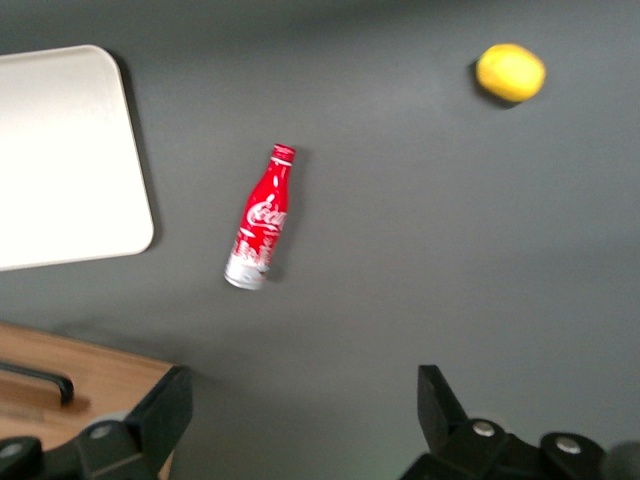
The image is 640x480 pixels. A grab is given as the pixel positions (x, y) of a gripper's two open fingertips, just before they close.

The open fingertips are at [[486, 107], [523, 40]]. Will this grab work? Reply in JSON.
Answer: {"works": true}

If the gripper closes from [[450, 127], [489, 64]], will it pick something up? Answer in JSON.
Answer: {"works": false, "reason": "finger_hits_object"}

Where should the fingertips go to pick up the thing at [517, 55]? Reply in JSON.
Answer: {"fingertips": [[488, 105], [523, 43]]}

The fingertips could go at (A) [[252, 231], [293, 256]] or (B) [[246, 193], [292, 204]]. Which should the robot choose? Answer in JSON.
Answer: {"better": "B", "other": "finger_hits_object"}

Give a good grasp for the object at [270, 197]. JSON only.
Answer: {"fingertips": [[238, 207], [291, 224]]}

